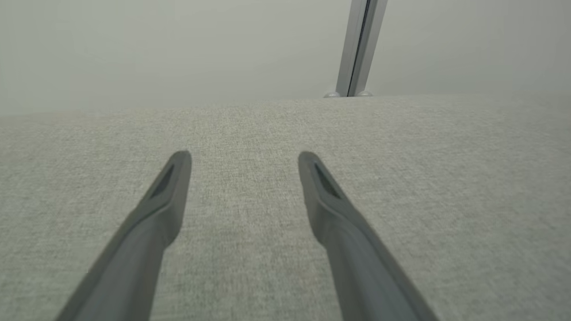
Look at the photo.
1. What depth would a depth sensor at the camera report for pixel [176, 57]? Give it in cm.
49.5cm
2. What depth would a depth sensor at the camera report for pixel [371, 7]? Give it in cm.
52.1cm
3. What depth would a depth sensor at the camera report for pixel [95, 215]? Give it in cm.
13.6cm
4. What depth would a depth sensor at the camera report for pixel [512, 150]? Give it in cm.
20.5cm
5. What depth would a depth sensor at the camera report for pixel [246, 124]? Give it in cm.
22.6cm
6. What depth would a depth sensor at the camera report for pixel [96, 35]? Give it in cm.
44.4cm
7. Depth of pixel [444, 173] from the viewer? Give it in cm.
17.8cm
